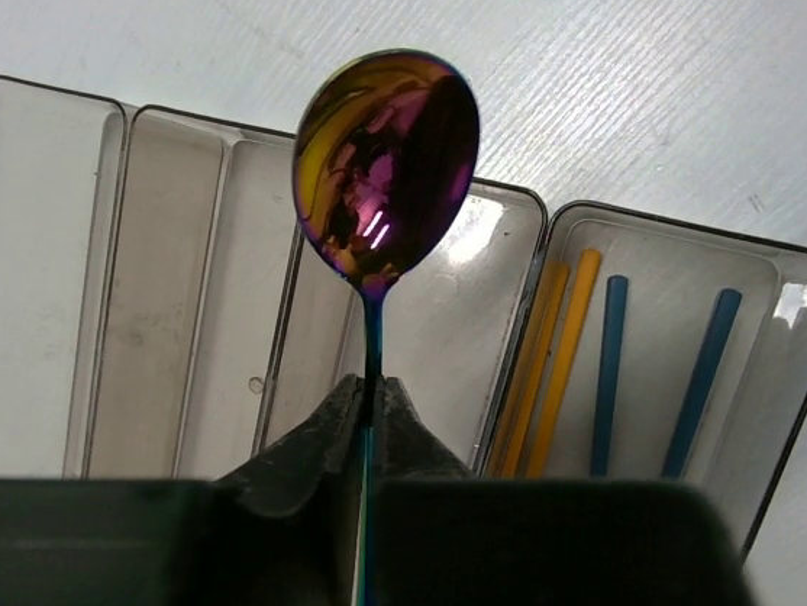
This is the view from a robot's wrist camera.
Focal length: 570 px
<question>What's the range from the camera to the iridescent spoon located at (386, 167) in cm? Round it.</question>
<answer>Looks like 13 centimetres.</answer>
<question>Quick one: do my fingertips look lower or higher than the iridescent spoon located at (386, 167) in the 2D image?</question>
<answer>The fingertips are lower in the 2D image.</answer>
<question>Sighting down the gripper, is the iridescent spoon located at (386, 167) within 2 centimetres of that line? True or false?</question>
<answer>false</answer>
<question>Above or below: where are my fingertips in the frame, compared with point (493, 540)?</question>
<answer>In the frame, the fingertips are above point (493, 540).</answer>
